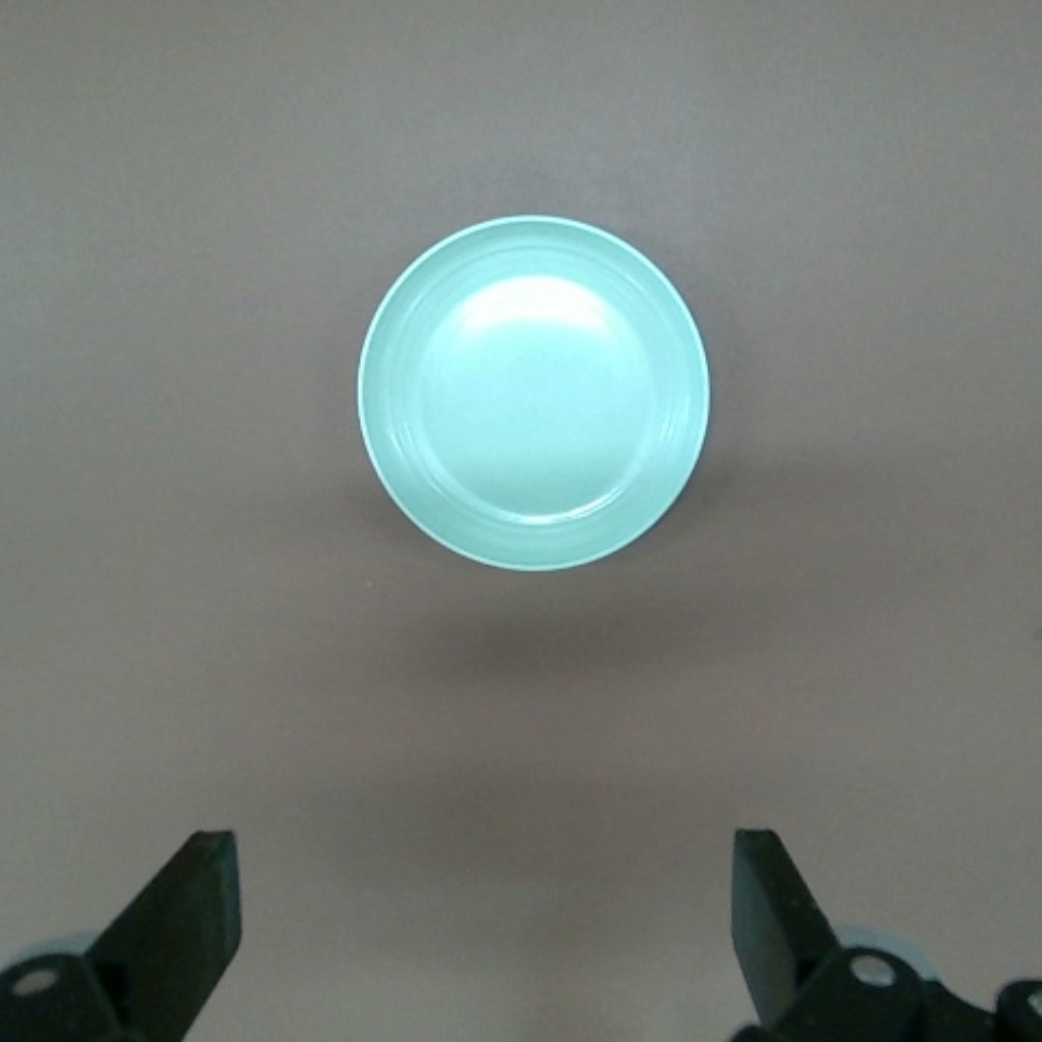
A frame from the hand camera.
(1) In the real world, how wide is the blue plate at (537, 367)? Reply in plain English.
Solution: The width of the blue plate at (537, 367) is 7.7 inches.
